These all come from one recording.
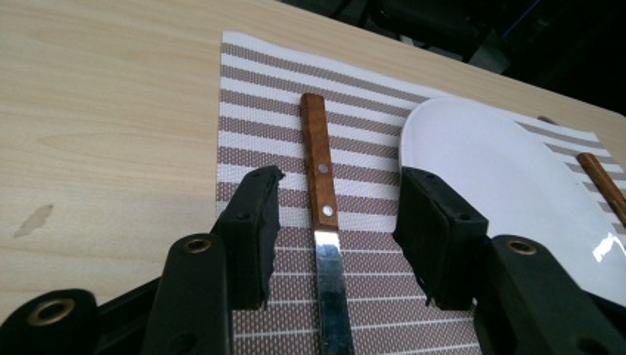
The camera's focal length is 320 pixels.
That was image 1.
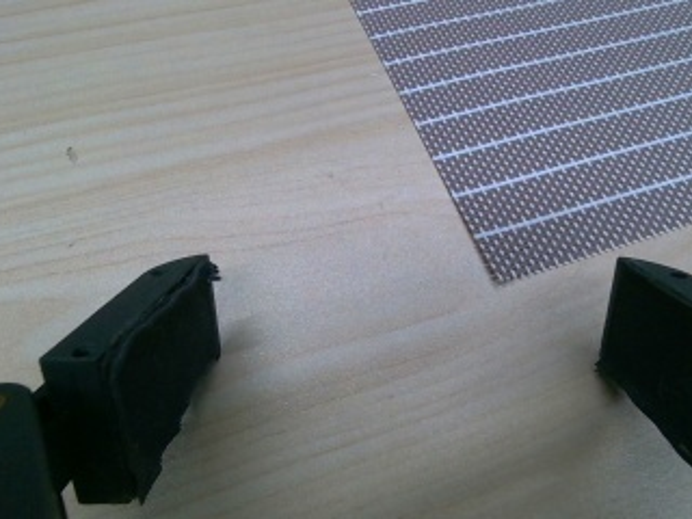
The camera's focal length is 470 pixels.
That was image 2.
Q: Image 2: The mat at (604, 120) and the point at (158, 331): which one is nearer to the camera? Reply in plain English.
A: the point at (158, 331)
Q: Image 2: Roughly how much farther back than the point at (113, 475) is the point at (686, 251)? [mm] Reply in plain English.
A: Roughly 42 millimetres.
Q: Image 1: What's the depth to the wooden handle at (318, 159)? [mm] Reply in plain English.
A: 186 millimetres from the camera.
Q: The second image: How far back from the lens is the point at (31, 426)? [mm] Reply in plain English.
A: It's roughly 55 millimetres from the lens.
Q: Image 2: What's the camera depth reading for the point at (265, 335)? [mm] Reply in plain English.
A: Approximately 104 millimetres.
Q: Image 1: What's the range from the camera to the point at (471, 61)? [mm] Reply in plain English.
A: It's 1902 millimetres away.
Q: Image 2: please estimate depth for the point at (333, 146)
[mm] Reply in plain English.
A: It's roughly 127 millimetres from the lens.
